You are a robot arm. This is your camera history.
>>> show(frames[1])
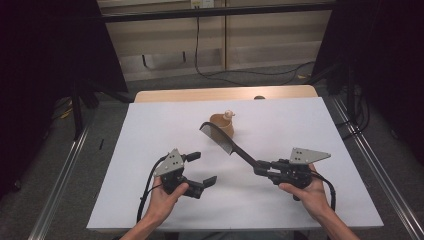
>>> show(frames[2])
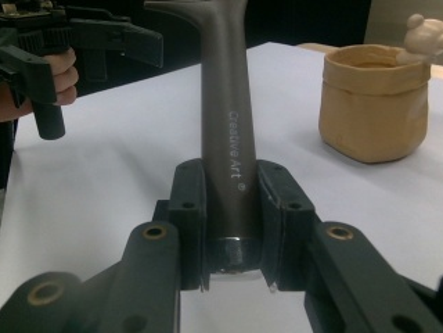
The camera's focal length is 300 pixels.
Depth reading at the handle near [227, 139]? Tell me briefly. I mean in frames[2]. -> The depth is 0.086 m.
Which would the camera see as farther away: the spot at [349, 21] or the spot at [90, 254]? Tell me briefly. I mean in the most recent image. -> The spot at [349, 21] is further away.
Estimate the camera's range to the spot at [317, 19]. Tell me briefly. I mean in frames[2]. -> 1.285 m from the camera.
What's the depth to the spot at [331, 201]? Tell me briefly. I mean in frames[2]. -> Approximately 0.228 m.
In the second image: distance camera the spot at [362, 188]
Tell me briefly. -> Somewhere near 0.237 m.
